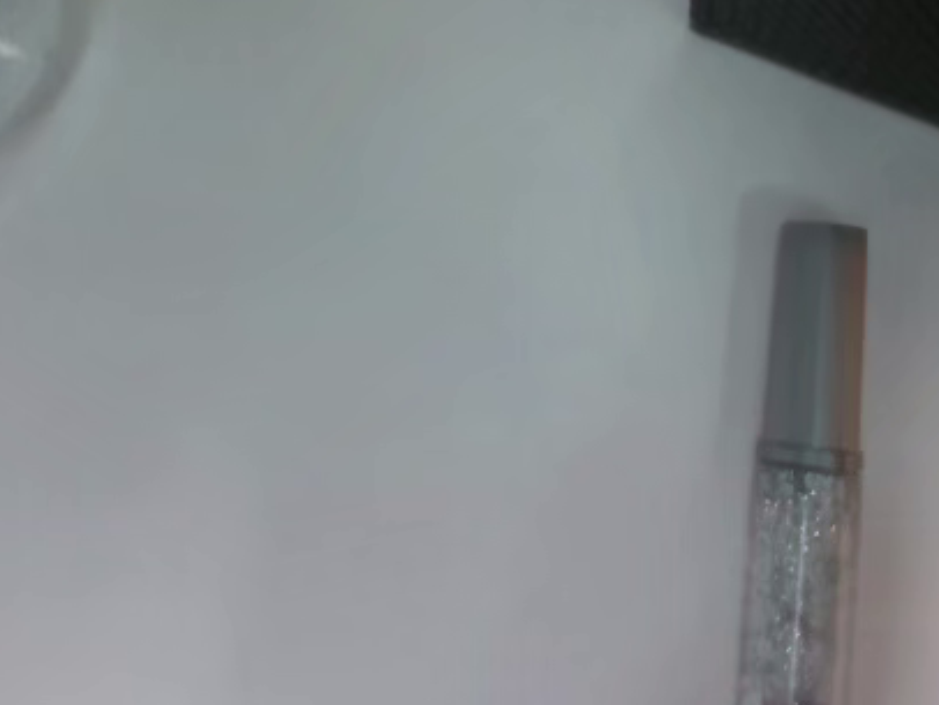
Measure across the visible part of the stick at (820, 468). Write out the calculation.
Real size ≈ 1.4 cm
Endpoints: (755, 464), (861, 471)
Size in the image = √((861 - 755)² + (471 - 464)²) = 106 px
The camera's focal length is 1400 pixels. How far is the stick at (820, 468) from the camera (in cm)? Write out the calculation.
Distance from the camera = focal length · real size / size in the image = 1400 · 1.4 / 106 = 18.5 cm
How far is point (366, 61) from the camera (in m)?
0.214
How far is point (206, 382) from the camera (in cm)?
21.1
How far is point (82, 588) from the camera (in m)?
0.209
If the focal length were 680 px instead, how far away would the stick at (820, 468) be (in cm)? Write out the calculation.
Distance from the camera = focal length · real size / size in the image = 680 · 1.4 / 106 = 9.0 cm
